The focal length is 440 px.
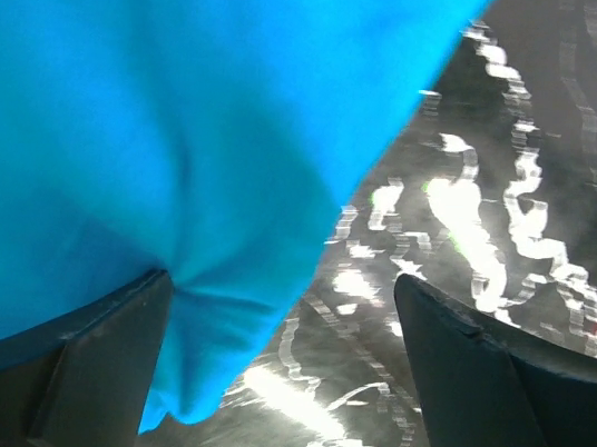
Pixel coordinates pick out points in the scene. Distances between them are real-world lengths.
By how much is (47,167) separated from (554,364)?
13.4cm

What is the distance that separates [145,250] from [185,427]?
9.4cm

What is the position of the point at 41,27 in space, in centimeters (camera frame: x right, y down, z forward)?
(-6.7, -5.1, 11.1)

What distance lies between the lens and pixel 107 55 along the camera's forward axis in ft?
0.393

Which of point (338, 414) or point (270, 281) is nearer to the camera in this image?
point (270, 281)

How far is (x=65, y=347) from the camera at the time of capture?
0.080 m

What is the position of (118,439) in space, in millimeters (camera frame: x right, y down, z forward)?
(-45, 54, 106)

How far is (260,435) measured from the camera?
0.698 ft

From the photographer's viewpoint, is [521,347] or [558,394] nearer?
[558,394]

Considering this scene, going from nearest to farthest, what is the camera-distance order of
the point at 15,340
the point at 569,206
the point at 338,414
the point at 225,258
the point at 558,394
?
the point at 558,394
the point at 15,340
the point at 225,258
the point at 338,414
the point at 569,206

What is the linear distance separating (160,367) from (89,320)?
0.069 m

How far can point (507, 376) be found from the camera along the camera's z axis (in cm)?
7.8

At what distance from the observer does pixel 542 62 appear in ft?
0.673

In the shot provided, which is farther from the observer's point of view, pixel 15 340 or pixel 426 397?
pixel 426 397

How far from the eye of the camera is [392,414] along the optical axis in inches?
10.02

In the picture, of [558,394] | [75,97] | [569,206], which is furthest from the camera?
[569,206]

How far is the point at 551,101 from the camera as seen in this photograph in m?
0.217

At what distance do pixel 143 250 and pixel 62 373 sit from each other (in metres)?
0.068

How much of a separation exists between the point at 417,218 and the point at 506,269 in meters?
0.083

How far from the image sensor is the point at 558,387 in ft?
0.208

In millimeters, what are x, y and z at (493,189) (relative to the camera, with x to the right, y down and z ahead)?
(99, -17, 222)

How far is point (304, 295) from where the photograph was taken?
0.192m

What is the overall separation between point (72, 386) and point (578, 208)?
27.9 centimetres
